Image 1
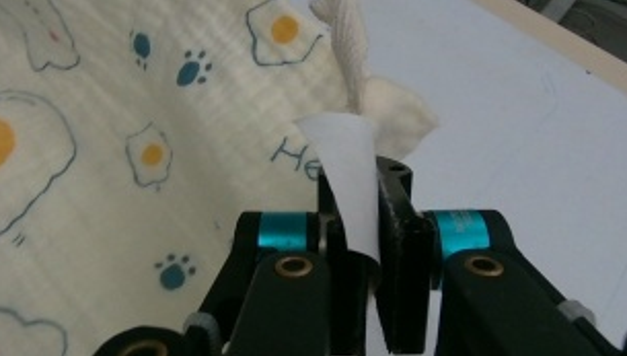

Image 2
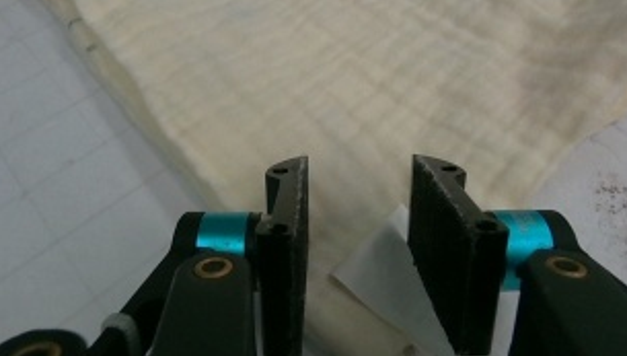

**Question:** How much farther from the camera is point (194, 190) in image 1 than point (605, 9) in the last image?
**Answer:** 62 mm

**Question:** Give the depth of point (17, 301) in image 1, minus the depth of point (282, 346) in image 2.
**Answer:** 85 mm

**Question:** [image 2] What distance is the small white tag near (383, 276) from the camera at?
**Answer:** 97 mm

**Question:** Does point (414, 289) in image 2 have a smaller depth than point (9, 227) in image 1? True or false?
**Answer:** true

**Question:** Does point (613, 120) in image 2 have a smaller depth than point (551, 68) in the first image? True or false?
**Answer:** true

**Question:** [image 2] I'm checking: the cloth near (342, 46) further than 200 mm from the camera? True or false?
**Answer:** false

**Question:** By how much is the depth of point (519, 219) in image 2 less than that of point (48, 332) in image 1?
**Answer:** 78 mm

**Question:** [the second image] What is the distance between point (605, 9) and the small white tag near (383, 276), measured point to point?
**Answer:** 104 mm

